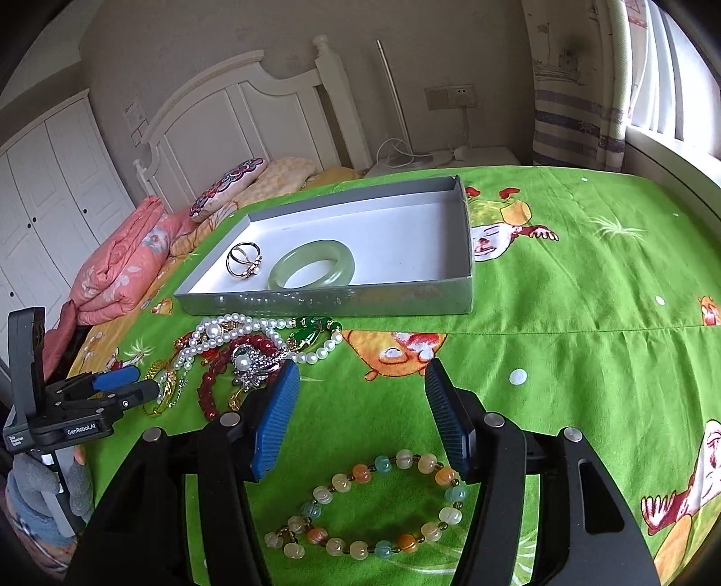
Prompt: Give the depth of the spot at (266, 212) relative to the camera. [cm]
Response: 35.5

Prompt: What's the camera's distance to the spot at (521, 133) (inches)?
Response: 29.3

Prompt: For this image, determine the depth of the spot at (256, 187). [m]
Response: 0.871

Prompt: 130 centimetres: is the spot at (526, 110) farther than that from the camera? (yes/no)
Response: no

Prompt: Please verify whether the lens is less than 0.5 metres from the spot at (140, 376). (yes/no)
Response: yes

